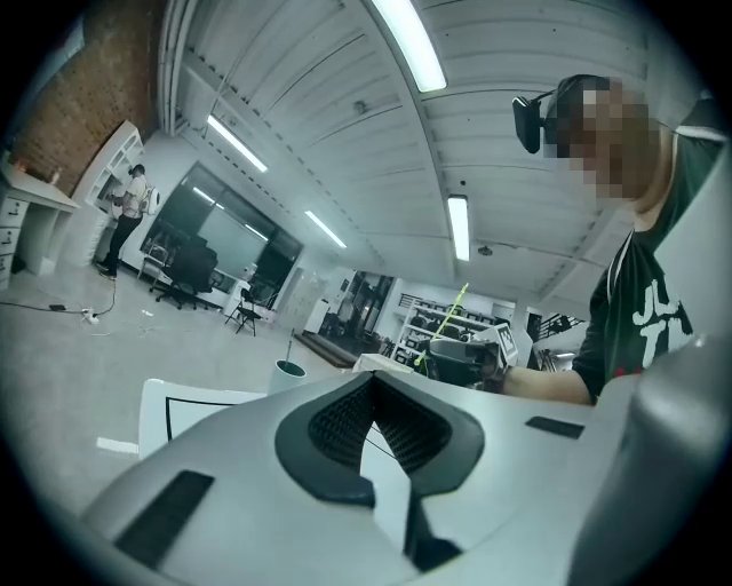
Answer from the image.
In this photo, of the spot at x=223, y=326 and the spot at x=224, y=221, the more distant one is the spot at x=224, y=221.
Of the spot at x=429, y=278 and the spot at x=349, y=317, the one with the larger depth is the spot at x=349, y=317.
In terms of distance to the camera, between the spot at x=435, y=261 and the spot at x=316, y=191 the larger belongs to the spot at x=435, y=261.
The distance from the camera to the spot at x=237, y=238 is 360 cm.
